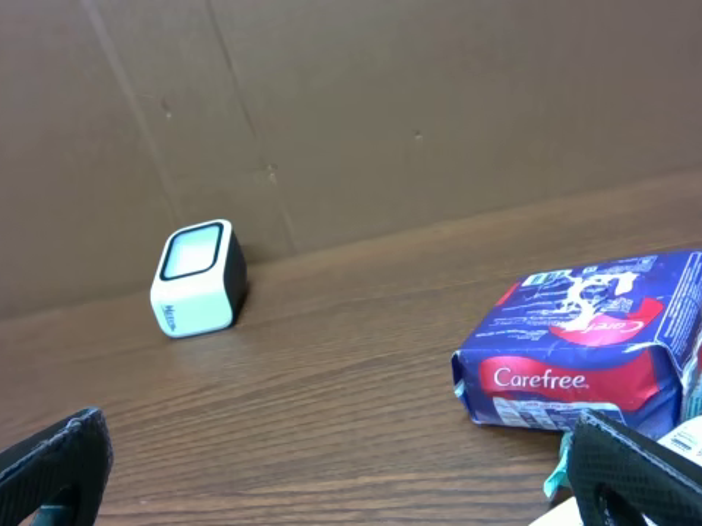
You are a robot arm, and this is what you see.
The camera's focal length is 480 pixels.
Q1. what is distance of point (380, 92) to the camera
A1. about 0.565 m

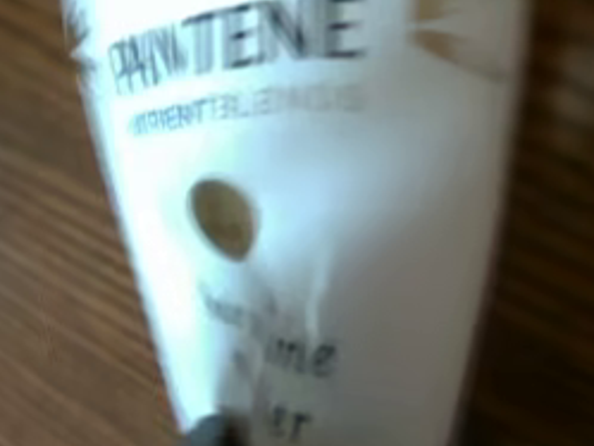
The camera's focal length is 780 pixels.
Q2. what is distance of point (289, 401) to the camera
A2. about 0.086 m

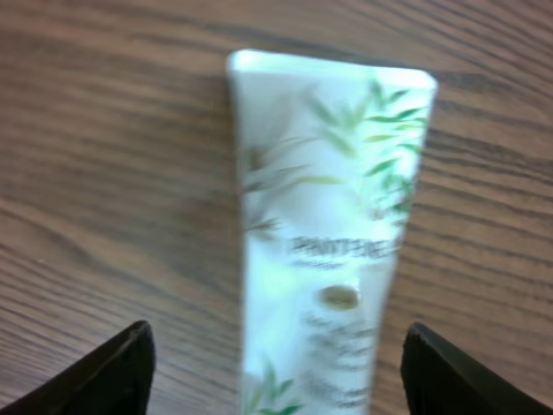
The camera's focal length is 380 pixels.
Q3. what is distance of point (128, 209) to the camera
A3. about 0.157 m

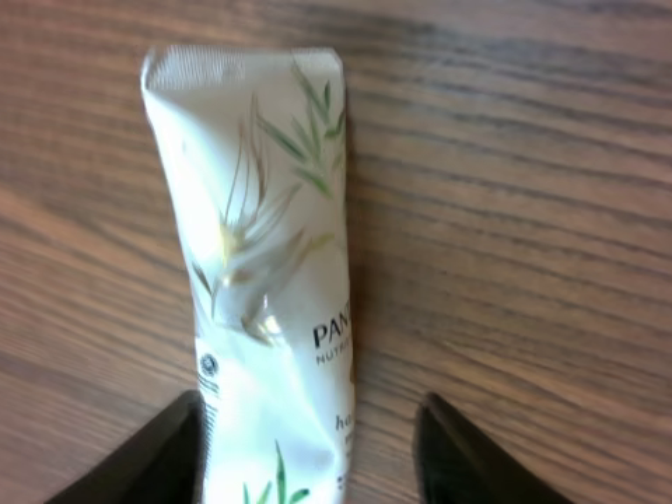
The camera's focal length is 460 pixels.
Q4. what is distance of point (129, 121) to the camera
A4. about 0.150 m

